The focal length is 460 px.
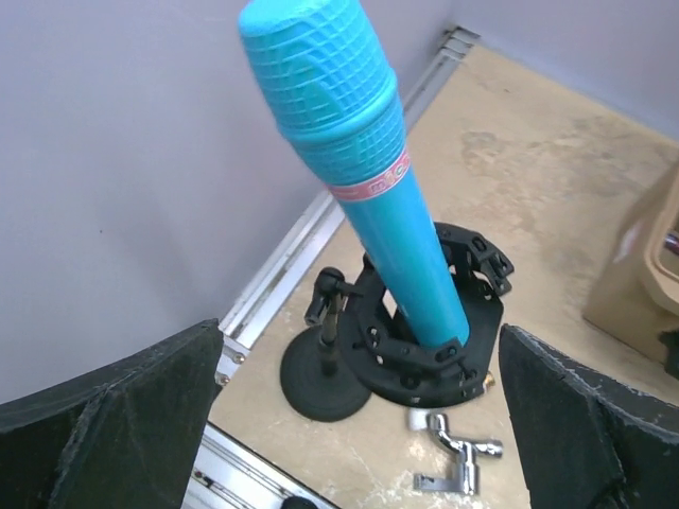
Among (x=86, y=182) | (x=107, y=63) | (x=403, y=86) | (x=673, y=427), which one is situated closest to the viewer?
(x=673, y=427)

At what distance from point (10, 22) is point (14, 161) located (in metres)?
0.072

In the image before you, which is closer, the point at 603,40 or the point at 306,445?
the point at 306,445

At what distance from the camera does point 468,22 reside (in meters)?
0.766

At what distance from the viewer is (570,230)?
60.0 centimetres

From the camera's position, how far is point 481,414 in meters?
0.501

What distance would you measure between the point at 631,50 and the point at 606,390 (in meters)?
0.751

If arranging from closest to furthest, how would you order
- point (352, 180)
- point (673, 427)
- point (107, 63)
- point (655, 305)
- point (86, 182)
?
point (673, 427) < point (352, 180) < point (107, 63) < point (86, 182) < point (655, 305)

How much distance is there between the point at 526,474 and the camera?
11.4 cm

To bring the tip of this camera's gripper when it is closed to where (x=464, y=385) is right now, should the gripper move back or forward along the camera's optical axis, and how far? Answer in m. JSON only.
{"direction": "forward", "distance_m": 0.072}

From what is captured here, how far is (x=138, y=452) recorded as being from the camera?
9.9 centimetres

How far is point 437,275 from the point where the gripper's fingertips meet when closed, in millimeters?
80

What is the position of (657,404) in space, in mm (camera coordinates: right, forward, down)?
(60, 80, 29)

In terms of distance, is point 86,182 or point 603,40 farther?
point 603,40

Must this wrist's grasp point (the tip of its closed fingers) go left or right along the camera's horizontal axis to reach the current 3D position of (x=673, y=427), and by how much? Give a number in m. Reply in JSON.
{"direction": "right", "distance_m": 0.045}

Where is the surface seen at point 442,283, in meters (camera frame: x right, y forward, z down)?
(0.051, 0.221, 0.014)

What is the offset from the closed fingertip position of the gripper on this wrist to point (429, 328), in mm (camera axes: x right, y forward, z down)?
(40, 86, 13)

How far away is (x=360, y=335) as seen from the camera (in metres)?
0.242

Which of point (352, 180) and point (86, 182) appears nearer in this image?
point (352, 180)

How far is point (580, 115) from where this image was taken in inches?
27.17

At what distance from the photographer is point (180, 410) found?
119mm

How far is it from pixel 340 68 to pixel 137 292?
34.9 centimetres

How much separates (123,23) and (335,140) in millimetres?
200

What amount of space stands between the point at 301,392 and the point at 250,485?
0.103m

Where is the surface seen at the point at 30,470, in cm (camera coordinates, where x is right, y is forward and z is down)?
(-4.5, 7.0, 3.1)

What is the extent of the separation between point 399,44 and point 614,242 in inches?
16.16

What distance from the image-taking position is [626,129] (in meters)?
0.679
